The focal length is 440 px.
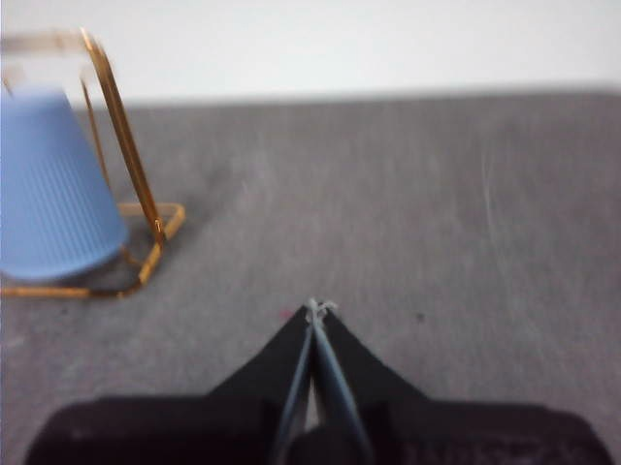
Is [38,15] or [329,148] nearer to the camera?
[329,148]

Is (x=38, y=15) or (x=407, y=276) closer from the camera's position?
(x=407, y=276)

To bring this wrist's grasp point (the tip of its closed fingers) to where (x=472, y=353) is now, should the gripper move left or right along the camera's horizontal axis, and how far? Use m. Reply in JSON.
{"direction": "right", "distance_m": 0.091}

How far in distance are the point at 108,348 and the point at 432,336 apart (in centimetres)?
20.5

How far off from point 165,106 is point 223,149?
0.763 feet

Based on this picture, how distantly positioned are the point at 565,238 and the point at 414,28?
0.452m

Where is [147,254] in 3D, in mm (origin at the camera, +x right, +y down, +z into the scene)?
(-142, 19, 365)

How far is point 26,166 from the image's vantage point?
24.9cm

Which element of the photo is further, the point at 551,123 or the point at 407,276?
the point at 551,123

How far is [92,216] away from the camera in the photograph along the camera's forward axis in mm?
281

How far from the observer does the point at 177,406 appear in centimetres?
5.6

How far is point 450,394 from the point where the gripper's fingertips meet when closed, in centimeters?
14.2

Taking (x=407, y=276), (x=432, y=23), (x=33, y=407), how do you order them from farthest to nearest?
(x=432, y=23)
(x=407, y=276)
(x=33, y=407)

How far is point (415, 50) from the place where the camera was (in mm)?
686

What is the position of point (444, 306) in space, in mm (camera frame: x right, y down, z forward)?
(85, 51, 294)

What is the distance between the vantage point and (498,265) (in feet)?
1.070

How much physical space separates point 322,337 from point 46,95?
0.241 metres

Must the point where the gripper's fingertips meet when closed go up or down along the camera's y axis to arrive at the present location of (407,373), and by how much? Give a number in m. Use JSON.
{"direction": "down", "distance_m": 0.056}

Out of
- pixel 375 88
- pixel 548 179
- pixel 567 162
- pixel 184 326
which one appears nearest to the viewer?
pixel 184 326

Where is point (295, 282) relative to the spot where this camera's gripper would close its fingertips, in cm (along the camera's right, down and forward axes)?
(-1.7, 1.2, 19.1)

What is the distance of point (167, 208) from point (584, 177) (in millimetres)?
409

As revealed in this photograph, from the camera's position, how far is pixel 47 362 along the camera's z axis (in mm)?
273

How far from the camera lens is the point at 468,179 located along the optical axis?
0.442 meters

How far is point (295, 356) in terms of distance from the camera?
9.5 centimetres

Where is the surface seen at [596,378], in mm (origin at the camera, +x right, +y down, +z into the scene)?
(153, 81, 241)

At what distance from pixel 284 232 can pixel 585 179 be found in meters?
0.298

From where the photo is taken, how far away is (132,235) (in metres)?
0.390
